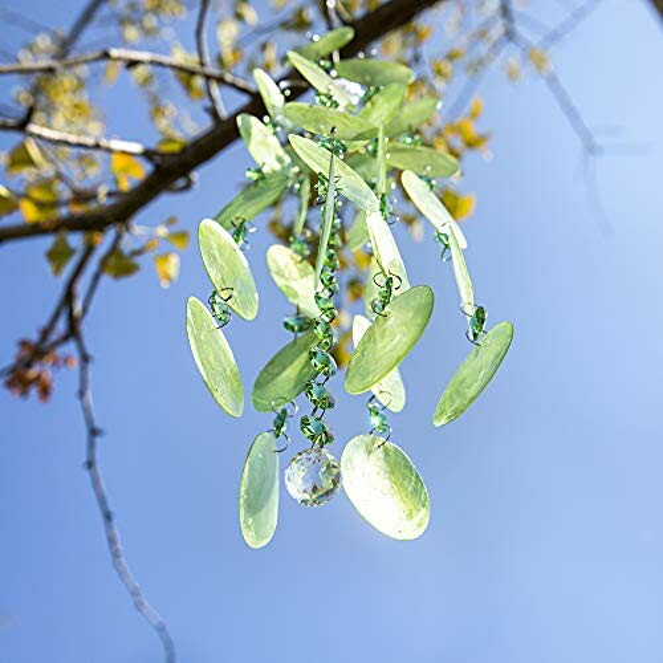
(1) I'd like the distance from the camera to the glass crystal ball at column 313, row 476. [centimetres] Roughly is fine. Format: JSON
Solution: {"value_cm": 52}
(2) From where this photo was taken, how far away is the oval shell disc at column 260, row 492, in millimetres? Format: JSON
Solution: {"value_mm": 540}
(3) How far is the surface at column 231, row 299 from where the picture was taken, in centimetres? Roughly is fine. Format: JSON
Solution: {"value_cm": 53}
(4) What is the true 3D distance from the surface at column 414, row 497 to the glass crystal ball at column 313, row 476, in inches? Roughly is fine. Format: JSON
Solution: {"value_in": 2}
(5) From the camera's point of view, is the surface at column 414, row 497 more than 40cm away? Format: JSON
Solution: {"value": true}
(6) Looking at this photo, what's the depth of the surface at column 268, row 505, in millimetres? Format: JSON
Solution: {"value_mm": 540}
